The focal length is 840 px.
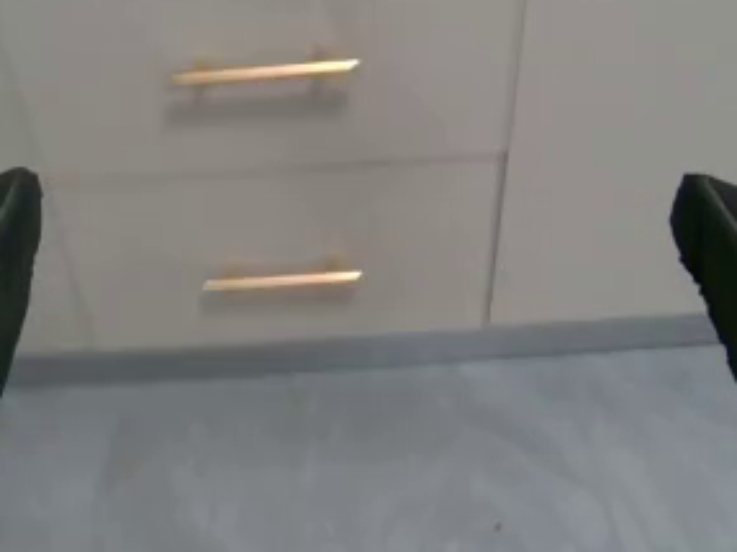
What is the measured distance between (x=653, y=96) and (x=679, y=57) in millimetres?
38

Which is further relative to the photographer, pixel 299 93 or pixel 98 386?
pixel 98 386

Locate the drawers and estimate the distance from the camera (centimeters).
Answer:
[252, 14], 60.3 centimeters

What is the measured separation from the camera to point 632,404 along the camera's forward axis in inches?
34.85

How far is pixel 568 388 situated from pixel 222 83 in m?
0.49

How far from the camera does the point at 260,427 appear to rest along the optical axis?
2.870 feet

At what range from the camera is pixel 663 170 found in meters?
0.77

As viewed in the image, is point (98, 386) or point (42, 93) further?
point (98, 386)

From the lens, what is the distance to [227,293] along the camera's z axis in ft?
2.70

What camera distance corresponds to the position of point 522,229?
2.624ft

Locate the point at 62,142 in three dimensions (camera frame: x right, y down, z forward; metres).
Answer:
(-0.254, -0.110, 0.669)

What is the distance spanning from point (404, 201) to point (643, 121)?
0.701 ft

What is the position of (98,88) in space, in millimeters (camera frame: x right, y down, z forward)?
(-212, -147, 633)

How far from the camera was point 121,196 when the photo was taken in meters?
0.72

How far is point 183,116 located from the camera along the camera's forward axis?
26.07 inches

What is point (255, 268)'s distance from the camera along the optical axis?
0.80 metres

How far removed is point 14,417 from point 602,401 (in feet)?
2.06
